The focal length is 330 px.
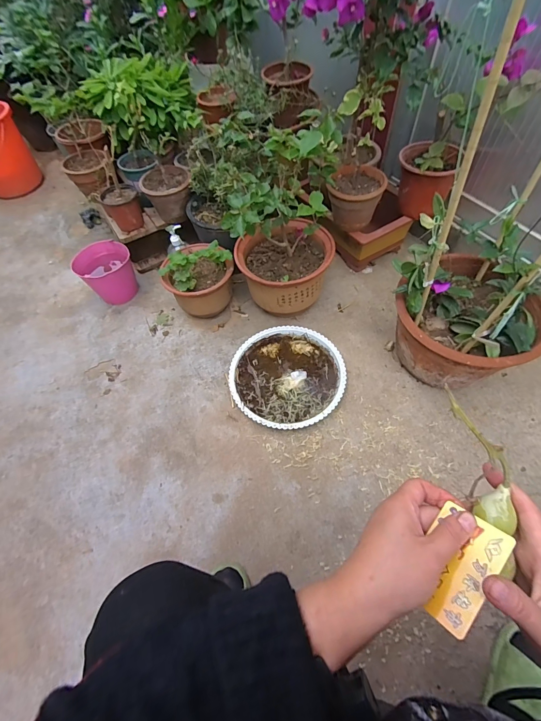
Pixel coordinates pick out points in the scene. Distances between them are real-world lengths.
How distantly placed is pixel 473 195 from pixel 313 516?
104.0 centimetres

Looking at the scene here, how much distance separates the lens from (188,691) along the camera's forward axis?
208mm

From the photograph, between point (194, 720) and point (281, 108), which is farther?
point (281, 108)

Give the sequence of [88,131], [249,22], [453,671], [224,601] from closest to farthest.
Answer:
1. [224,601]
2. [453,671]
3. [249,22]
4. [88,131]

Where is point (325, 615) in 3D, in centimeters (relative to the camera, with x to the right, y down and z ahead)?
(4.0, 18.3, 23.4)

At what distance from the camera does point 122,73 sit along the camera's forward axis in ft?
3.349

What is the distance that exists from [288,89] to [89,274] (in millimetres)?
859

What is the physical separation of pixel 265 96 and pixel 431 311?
0.889 m

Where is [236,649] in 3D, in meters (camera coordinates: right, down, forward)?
(-0.022, 0.193, 0.218)

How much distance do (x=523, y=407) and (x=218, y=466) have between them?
839 mm

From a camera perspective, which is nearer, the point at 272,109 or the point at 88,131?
the point at 272,109

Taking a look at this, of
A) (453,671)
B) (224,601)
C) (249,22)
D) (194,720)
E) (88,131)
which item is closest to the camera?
(194,720)

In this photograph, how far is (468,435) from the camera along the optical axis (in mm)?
842

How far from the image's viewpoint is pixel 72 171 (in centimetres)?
118.3

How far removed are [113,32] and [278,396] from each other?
4.721 feet

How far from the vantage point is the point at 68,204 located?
5.099 ft

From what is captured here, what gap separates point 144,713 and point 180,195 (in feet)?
3.795

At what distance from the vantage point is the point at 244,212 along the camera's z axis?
685 millimetres

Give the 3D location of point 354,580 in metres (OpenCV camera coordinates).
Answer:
(0.064, 0.167, 0.247)

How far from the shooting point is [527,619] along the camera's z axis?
0.229 metres

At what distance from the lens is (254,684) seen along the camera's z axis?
209 millimetres

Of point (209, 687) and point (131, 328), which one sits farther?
point (131, 328)

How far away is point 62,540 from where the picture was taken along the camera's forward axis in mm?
773
